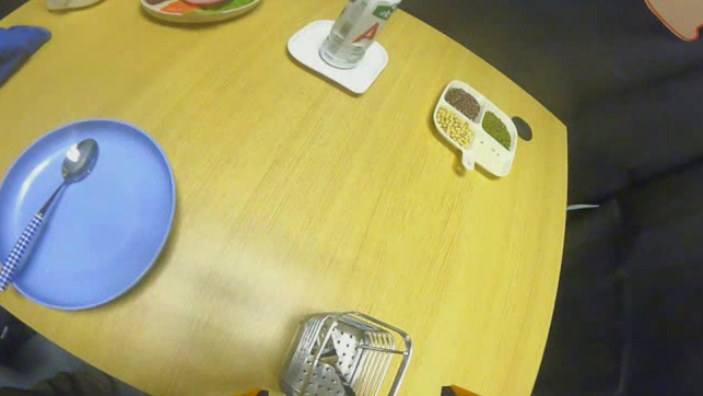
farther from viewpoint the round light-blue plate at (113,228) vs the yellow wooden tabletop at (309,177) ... yellow wooden tabletop
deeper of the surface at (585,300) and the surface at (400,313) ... surface at (585,300)
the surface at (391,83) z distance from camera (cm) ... 51.3
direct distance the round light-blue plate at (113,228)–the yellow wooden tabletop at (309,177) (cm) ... 21.9
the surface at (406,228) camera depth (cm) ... 42.1
